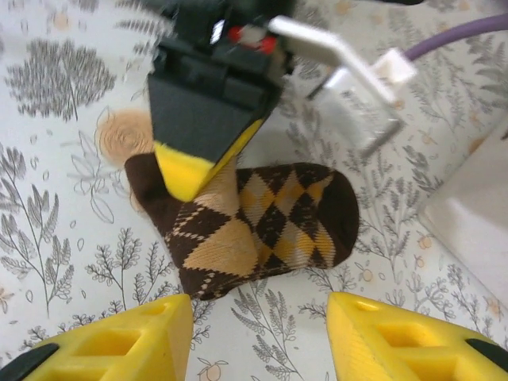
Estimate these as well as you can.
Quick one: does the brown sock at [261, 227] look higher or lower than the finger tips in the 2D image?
Higher.
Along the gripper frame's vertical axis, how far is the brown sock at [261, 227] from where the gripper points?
3.9 cm down.
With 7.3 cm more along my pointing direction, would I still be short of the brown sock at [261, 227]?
Yep.
